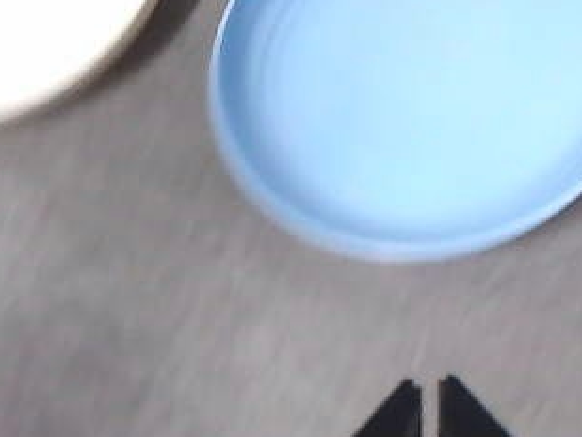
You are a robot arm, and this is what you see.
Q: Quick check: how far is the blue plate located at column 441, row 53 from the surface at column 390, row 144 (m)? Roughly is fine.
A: The blue plate located at column 441, row 53 and the surface at column 390, row 144 are 0.05m apart.
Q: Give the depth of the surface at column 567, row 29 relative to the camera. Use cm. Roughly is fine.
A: From the viewpoint of this photo, the surface at column 567, row 29 is 36cm away.
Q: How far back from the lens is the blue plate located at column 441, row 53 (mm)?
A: Relative to the camera, the blue plate located at column 441, row 53 sits at a depth of 381mm.
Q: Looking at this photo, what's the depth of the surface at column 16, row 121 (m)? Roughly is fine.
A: In camera coordinates, the surface at column 16, row 121 has a depth of 0.47m.
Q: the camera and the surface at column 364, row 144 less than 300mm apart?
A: Nope.
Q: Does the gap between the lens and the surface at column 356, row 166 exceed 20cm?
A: Yep.
